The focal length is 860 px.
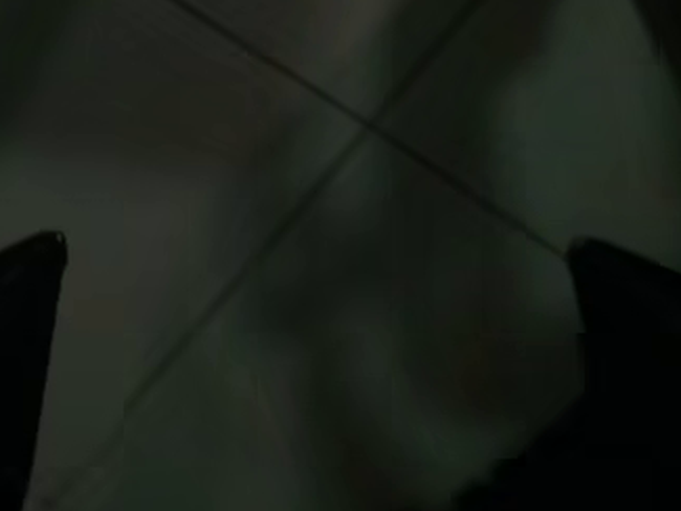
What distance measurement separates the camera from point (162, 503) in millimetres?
853

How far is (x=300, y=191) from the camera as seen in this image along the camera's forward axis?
0.656m

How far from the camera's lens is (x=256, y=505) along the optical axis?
0.862m

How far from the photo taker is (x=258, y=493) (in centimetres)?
85.5
